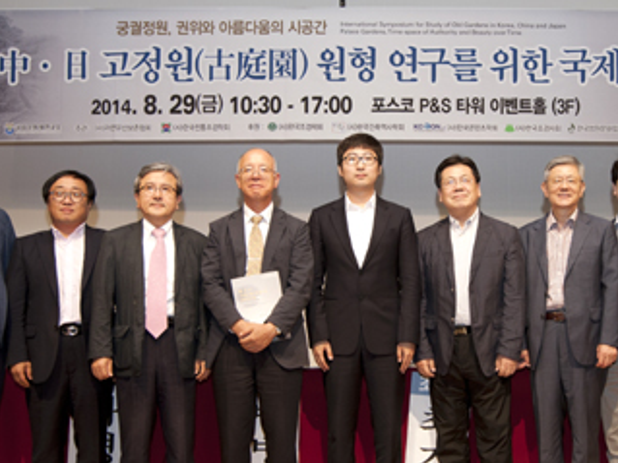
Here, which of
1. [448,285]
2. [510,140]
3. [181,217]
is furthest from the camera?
[181,217]

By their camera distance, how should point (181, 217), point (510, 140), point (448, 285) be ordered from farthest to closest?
point (181, 217)
point (510, 140)
point (448, 285)

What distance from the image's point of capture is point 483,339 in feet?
9.53

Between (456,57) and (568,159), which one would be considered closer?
(568,159)

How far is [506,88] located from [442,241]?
67.2 inches

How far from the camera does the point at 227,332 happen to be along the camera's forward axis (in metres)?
3.06

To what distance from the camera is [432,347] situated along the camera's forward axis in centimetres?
301

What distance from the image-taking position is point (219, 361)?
306 centimetres

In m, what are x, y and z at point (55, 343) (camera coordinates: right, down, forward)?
(-0.97, 0.44, 3.18)

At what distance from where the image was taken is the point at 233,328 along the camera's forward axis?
2.97 meters

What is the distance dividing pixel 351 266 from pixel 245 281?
1.35ft

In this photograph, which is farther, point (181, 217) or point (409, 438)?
point (181, 217)

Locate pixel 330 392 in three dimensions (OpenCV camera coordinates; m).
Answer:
(0.09, 0.64, 3.05)

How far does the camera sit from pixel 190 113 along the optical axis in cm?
466

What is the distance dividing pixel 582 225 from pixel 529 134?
4.94 ft

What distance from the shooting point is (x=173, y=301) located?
3.12 meters

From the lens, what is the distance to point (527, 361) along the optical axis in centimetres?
297

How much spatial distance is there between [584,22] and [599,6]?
2.55 feet

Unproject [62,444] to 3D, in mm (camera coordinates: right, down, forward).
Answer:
(-975, 867, 3263)

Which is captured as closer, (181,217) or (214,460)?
(214,460)

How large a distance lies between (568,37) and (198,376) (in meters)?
2.87

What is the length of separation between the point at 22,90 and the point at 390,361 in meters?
3.00

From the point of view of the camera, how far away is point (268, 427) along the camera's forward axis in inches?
120
